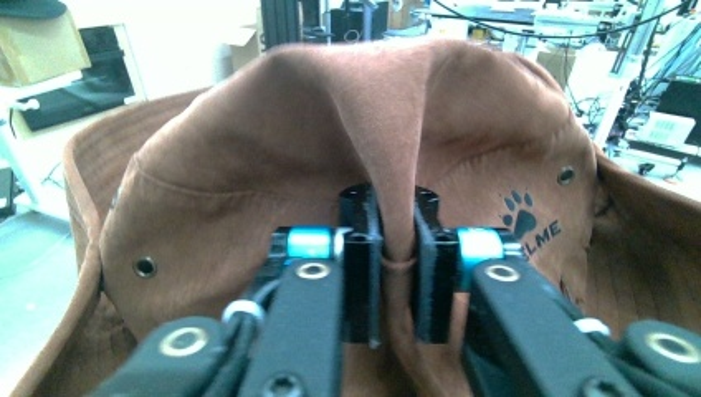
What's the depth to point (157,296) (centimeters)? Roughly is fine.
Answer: 12
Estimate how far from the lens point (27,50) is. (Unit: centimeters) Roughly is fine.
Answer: 101
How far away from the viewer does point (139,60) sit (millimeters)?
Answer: 2324
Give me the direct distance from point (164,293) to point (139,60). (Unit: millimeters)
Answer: 2731
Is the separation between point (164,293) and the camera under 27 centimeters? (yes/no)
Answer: Yes
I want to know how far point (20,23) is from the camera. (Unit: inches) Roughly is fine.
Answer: 39
